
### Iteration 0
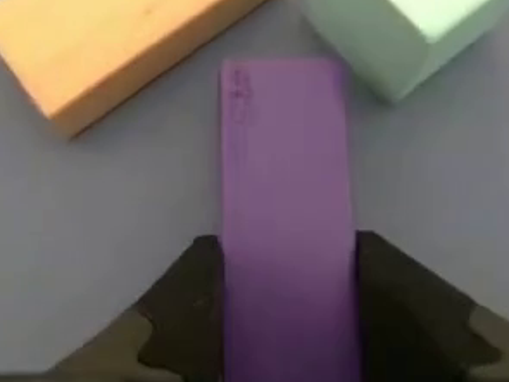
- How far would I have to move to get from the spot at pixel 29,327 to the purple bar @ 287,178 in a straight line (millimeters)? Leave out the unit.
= 58
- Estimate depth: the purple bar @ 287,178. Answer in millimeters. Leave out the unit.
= 105
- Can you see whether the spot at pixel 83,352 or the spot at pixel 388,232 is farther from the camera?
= spot at pixel 388,232
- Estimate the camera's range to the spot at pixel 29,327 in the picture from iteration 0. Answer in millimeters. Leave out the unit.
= 109

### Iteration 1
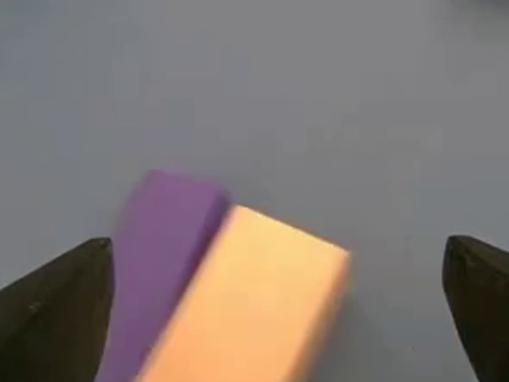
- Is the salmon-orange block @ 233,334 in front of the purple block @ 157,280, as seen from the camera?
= yes
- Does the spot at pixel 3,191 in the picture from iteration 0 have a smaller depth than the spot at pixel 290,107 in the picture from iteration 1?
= yes
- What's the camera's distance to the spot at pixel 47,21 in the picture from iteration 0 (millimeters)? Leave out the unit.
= 103
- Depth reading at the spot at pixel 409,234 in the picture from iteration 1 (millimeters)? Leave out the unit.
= 158
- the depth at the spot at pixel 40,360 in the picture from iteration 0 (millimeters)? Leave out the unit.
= 108
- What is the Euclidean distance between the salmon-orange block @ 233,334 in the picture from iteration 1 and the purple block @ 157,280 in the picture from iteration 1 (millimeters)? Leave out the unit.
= 30
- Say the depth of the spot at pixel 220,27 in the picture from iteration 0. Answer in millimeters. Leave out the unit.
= 117
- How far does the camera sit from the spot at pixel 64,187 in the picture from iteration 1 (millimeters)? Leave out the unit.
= 176
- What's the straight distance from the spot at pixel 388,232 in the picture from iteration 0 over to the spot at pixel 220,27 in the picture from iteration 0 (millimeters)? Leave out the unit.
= 55
